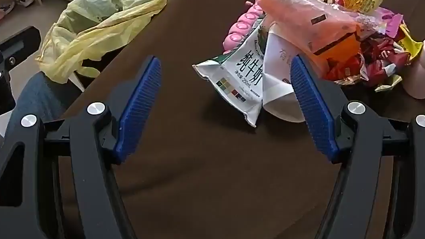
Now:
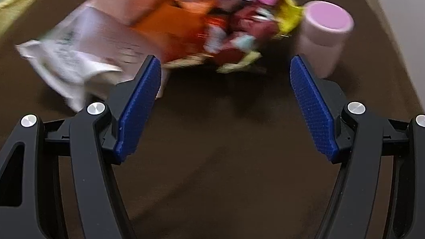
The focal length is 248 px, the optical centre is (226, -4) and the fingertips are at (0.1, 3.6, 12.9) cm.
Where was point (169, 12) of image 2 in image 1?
[348, 44]
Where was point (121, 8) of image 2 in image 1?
[309, 39]
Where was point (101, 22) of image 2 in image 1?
[283, 48]
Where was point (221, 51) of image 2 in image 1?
[375, 75]
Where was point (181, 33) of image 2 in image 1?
[344, 60]
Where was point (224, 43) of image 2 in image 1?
[373, 68]
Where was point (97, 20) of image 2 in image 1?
[280, 46]
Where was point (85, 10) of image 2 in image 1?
[269, 37]
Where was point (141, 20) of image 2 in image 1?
[324, 49]
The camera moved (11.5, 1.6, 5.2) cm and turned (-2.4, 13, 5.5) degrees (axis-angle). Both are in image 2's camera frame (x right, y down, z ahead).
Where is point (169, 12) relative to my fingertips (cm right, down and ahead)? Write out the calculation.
Same point in image 1: (348, 44)
Lens distortion: too large to triangulate
Depth by eye ≈ 18.9 cm
Right of the camera = (x - centre x) * depth / focal length = (169 - 226) * 18.9 / 248 = -4.3 cm
Down from the camera = (y - centre y) * depth / focal length = (12 - (-4)) * 18.9 / 248 = 1.2 cm
From the fingertips = (right, down, depth) - fingertips = (-4.3, 1.2, 18.9) - (0.1, 3.6, 12.9) = (-4.4, -2.4, 6.0) cm
If I closed now, would that point be between the fingertips? no
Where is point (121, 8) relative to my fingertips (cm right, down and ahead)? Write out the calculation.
Same point in image 1: (309, 39)
Lens distortion: too large to triangulate
Depth by eye ≈ 19.0 cm
Right of the camera ≈ -8.5 cm
Down from the camera ≈ 1.0 cm
From the fingertips = (right, down, depth) - fingertips = (-8.5, 1.0, 19.0) - (0.1, 3.6, 12.9) = (-8.6, -2.6, 6.1) cm
If I closed now, would that point be between the fingertips? no
